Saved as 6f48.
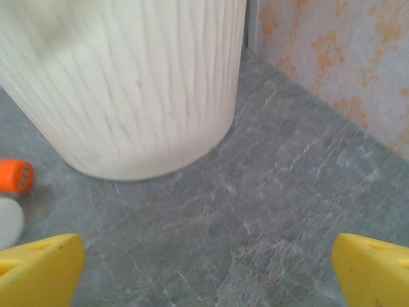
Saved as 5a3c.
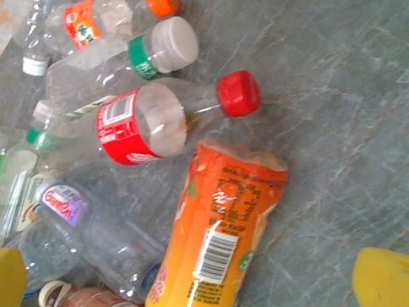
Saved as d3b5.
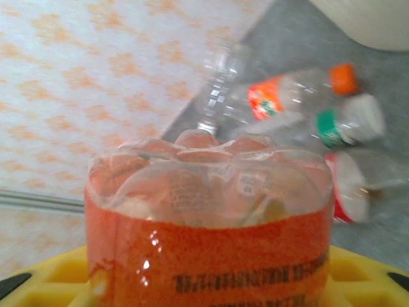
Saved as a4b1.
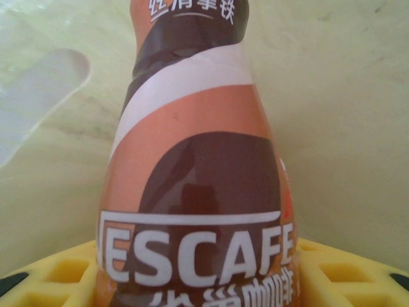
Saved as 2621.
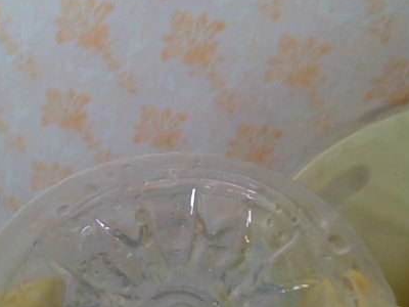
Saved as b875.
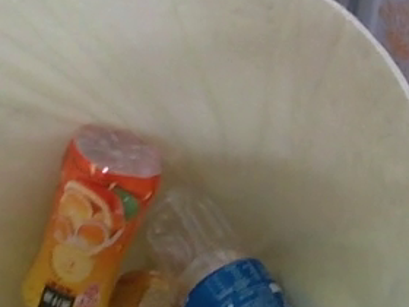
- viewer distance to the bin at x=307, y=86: 29.1 cm
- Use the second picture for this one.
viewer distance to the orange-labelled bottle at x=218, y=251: 20.2 cm
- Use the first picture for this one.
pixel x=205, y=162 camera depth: 25.3 cm
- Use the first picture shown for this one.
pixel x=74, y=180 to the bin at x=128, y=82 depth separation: 9.0 cm
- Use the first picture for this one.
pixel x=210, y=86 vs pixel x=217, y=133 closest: pixel x=210, y=86
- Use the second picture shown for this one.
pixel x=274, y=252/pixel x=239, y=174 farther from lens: pixel x=274, y=252
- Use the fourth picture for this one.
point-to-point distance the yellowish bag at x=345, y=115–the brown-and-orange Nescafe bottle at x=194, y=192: 13.8 cm
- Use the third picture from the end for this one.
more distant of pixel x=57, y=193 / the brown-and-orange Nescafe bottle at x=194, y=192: pixel x=57, y=193
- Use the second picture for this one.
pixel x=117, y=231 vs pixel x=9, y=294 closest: pixel x=9, y=294
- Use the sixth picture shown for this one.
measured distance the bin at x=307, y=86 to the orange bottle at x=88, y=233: 16.5 cm
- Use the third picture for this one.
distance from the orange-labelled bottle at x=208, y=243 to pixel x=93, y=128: 60.9 cm
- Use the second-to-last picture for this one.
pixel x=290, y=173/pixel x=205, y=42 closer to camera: pixel x=205, y=42
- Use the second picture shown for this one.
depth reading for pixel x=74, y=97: 31.6 cm
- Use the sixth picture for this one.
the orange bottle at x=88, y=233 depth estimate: 36.0 cm
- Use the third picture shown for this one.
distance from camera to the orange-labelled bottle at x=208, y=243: 5.1 cm
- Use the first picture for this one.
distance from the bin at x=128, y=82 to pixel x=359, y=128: 25.0 cm
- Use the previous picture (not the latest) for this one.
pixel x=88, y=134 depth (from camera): 39.9 cm
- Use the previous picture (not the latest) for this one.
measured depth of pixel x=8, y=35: 33.9 cm
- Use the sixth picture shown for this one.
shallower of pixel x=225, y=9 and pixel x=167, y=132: pixel x=225, y=9
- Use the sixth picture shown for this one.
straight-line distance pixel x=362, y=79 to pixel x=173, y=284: 23.3 cm
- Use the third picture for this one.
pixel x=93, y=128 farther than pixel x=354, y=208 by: 39.2 cm
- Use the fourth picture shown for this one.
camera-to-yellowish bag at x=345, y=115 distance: 15.6 cm
